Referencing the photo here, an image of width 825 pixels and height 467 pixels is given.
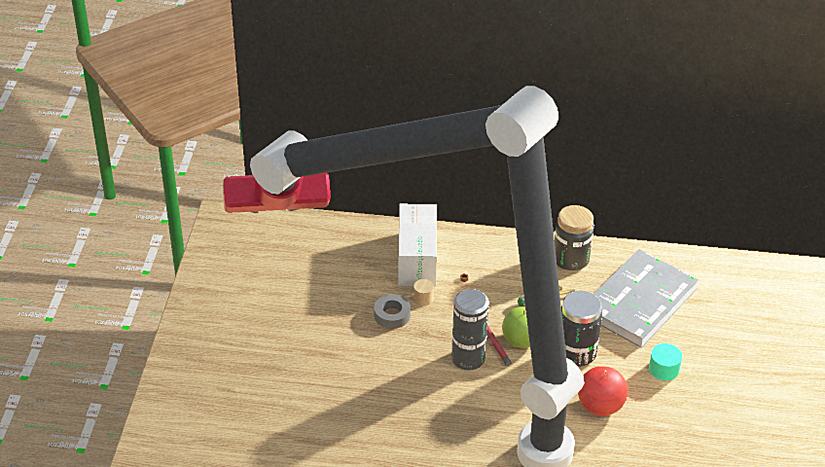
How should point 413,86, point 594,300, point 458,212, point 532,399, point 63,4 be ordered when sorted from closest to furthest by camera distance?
point 532,399
point 594,300
point 413,86
point 458,212
point 63,4

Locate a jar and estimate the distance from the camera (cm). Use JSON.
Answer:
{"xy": [573, 237], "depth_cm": 251.5}

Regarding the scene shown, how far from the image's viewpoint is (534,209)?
1973 mm

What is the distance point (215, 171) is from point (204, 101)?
552 mm

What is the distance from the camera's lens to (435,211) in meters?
2.574

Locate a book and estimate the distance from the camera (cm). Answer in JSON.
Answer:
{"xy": [643, 297], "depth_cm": 249.9}

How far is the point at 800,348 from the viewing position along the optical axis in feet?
8.037

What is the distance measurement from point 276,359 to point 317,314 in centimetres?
11.5

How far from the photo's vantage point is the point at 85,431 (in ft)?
10.609

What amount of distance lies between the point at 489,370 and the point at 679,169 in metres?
0.745

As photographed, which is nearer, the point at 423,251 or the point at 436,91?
the point at 423,251

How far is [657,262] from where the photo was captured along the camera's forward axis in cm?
255.9

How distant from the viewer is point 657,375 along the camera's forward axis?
7.860ft

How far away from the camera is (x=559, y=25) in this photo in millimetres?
2760

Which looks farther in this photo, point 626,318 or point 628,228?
point 628,228

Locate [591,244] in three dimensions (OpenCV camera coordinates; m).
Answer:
(0.295, 0.018, 2.549)

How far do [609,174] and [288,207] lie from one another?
2.903ft

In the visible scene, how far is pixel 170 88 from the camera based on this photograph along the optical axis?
10.968 ft

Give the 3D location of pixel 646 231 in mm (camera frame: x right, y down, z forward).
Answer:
(465, -5, 3066)
